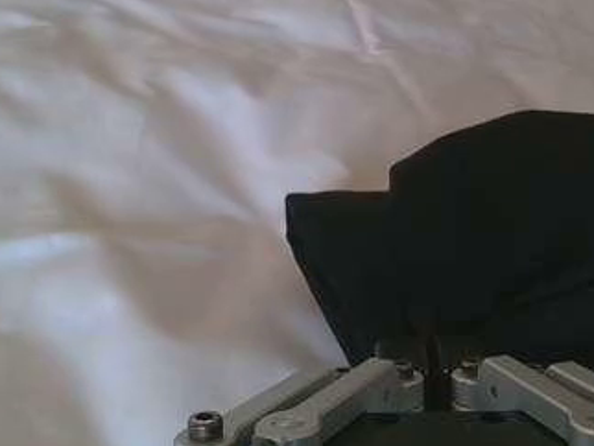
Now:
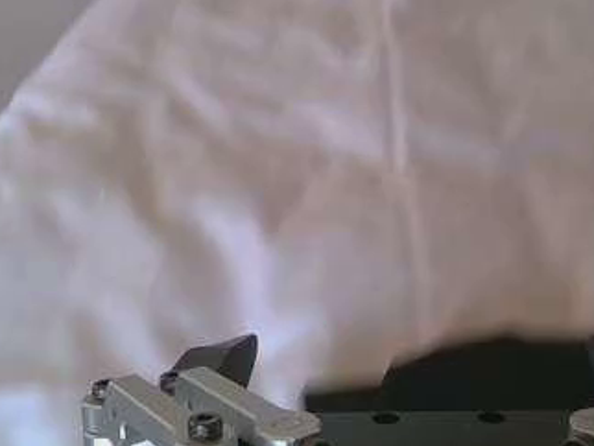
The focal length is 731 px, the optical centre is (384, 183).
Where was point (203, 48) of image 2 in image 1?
out of view
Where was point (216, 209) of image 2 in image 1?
[188, 81]
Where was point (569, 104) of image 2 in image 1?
[517, 6]
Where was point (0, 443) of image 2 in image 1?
out of view
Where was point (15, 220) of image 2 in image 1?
out of view
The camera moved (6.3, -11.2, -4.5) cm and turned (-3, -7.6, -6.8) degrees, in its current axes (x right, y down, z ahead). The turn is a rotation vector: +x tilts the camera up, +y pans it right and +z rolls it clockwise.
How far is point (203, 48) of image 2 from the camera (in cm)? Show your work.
Match in image 1: out of view, so can't triangulate
Depth by eye: about 68.4 cm
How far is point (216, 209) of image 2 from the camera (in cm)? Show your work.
Match in image 1: (188, 81)
Lens distortion: small
Corrected for the turn = (188, 81) rotated by (3, 7.6, 6.8) degrees = (303, 28)
Shift in y = 28 - 209 = -181 px
Pixels from centre = 28 - 183 = -155 px
Depth = (focal length * move down - pixels from centre * move ahead) / shift = (731 * (-11.2) - (-155) * (-4.5)) / (-181) = (-8187.2 - 697.5) / (-181) = -8884.7 / (-181) = 49.1 cm
